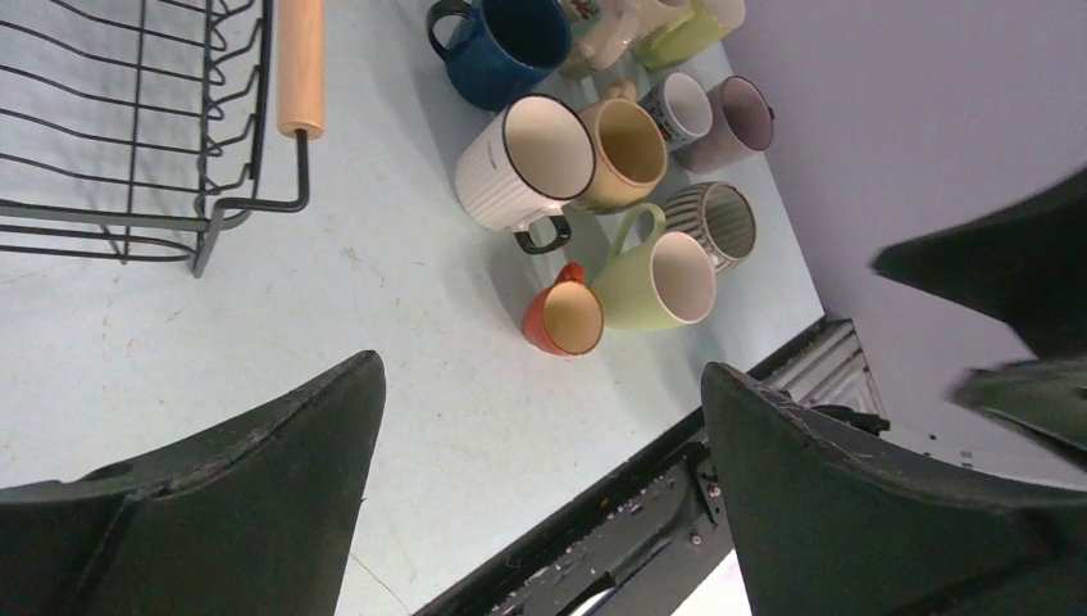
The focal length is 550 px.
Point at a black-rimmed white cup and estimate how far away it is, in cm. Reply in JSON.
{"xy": [549, 150], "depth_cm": 45.6}
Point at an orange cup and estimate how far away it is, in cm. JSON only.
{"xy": [564, 315], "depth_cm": 47.7}
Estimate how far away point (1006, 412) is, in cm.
18.8
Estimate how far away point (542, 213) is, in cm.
44.3
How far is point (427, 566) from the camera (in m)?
0.41
